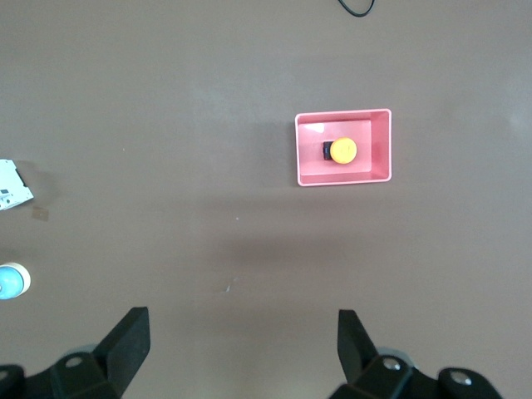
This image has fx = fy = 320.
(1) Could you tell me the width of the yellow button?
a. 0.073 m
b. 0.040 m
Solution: b
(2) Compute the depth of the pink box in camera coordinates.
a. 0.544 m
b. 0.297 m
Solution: a
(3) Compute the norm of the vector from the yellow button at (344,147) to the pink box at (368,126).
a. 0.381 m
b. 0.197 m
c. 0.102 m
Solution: c
